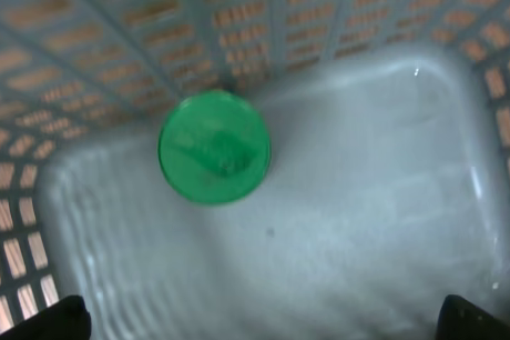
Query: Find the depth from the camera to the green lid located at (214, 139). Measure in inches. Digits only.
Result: 8.2
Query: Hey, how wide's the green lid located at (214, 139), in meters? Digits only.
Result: 0.064
